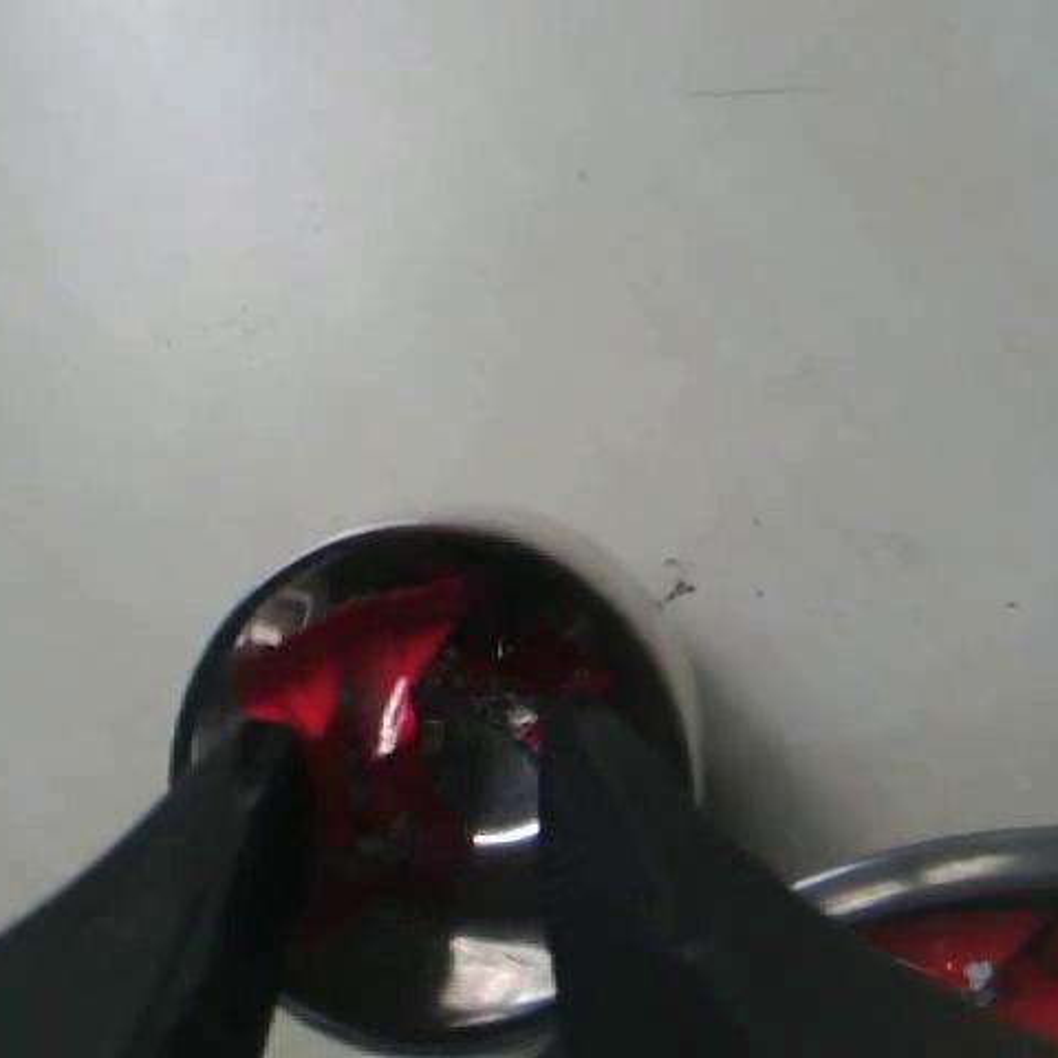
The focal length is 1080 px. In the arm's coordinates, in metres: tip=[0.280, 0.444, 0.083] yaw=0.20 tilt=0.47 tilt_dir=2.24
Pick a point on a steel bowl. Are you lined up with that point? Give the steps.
Steel bowl: pixel (444, 975)
Where the gripper would land: (426, 768)
Offset right in the image ~ 0.000 m
Offset up in the image ~ -0.026 m
Image right, in the arm's axes = (cos(yaw), sin(yaw)) = (cos(0.20), sin(0.20)) = (0.980, 0.199)
Image up, in the arm's axes = (-sin(yaw), cos(yaw)) = (-0.199, 0.980)
Move = offset right * image right + offset up * image up = 0.000 * (0.980, 0.199) + (-0.026) * (-0.199, 0.980) = (0.005, -0.025) m
Target = tip + move = (0.280, 0.444) + (0.005, -0.025) = (0.285, 0.419) m
Length of the move = sqrt(0.005**2 + (-0.025)**2) = 0.025 m
Lined up (within 0.02 m)? 0.025 >= 0.02, so no
